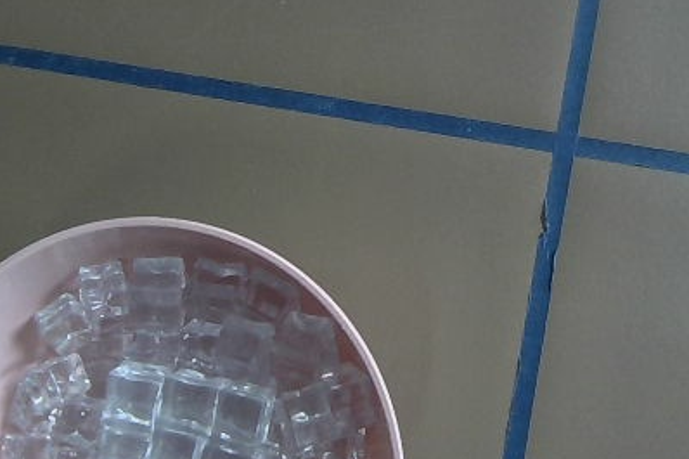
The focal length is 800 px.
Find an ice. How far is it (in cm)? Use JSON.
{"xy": [61, 323], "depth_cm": 35.3}
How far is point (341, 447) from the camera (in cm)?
34.5
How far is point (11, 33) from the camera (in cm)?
42.0
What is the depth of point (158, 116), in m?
0.410
